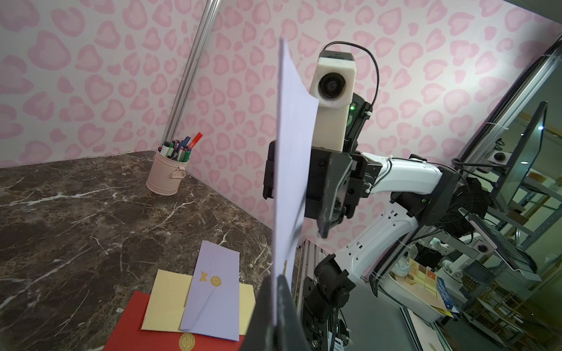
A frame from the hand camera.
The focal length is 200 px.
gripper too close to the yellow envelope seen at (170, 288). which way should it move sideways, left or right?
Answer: right
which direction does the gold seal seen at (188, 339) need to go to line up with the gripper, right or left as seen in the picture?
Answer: right
